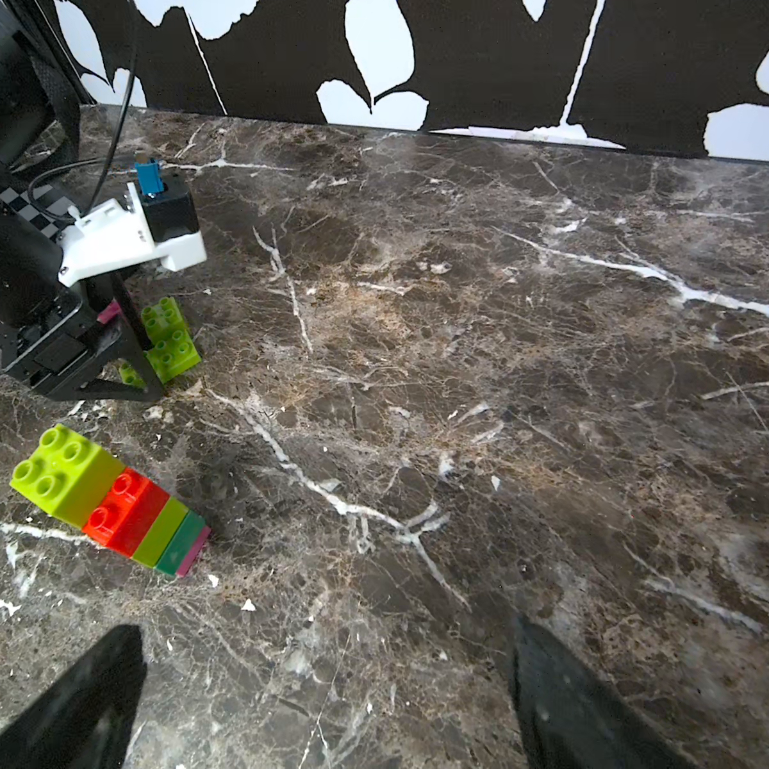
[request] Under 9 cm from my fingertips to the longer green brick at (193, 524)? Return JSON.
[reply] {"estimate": false}
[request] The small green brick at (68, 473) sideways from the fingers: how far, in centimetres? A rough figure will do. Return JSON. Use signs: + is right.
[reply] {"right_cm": -11}
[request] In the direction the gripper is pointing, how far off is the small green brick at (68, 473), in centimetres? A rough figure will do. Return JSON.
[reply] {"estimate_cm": 9}
